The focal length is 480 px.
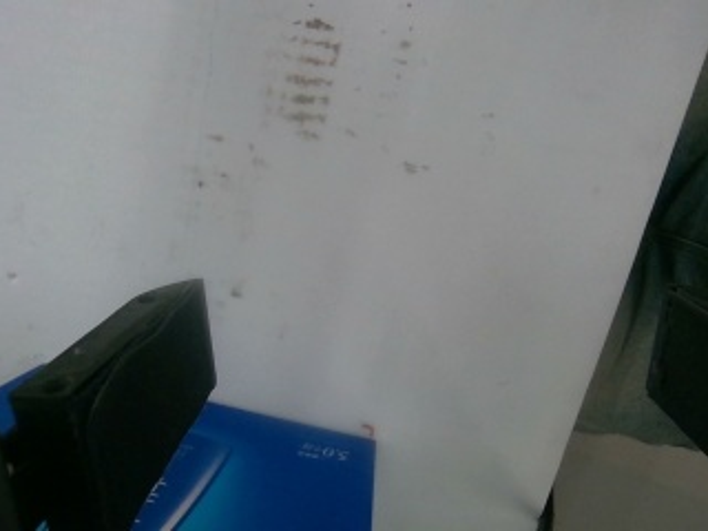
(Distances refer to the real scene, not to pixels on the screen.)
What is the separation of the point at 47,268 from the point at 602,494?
122.6 centimetres

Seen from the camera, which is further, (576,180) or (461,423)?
(461,423)

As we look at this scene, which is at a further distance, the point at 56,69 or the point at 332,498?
the point at 56,69

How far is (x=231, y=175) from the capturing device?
317 millimetres

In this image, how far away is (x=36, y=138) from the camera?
32.1 cm

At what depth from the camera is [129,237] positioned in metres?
0.33

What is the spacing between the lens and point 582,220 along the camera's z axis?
0.31 meters

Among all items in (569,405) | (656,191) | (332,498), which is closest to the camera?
(332,498)

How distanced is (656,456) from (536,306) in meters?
1.02

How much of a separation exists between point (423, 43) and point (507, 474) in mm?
307

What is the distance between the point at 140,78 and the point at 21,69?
0.07 metres

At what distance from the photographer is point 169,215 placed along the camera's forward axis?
0.33m

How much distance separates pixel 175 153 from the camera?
12.47 inches

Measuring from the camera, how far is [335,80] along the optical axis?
0.30 metres

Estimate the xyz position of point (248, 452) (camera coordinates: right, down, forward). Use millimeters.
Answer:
(-66, 118, 306)

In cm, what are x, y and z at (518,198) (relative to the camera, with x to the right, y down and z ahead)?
(10.8, -4.4, 30.9)

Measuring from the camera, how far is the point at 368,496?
0.29 meters
